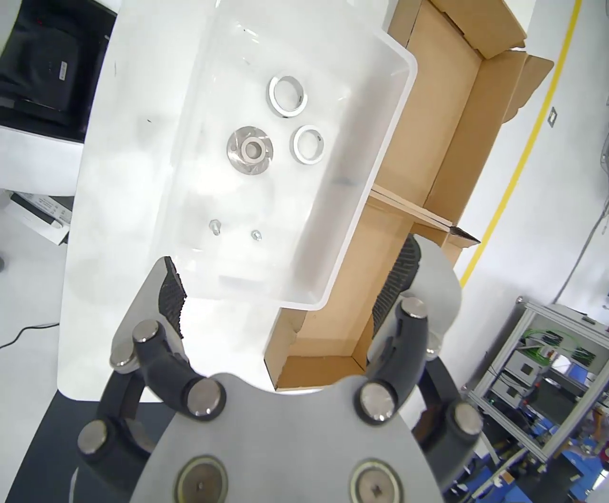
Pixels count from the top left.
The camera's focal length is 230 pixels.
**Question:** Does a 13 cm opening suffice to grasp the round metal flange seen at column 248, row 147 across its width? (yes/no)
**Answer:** yes

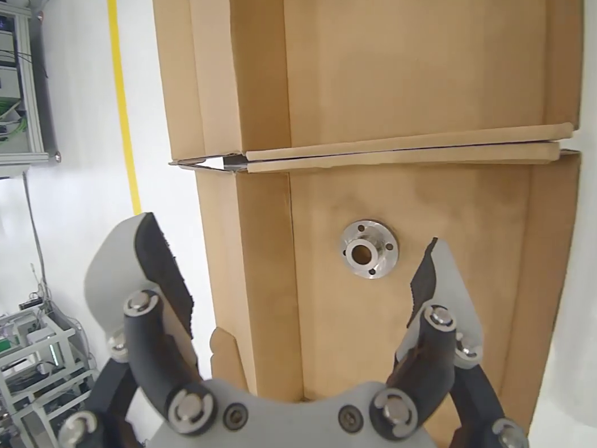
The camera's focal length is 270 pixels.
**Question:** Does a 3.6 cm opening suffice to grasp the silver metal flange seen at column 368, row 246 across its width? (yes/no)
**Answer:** no

